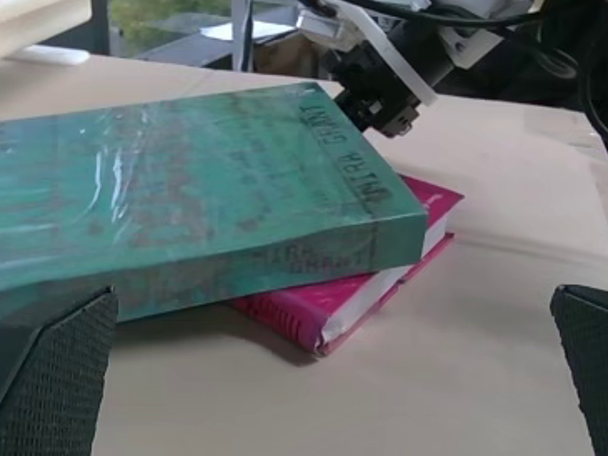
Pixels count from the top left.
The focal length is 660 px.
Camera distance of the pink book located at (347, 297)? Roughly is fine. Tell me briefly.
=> Maybe 31 cm.
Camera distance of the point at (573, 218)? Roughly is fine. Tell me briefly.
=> Maybe 45 cm.
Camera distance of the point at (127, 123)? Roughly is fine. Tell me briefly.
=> Maybe 41 cm.
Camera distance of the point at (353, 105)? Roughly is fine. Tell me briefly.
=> Maybe 44 cm.
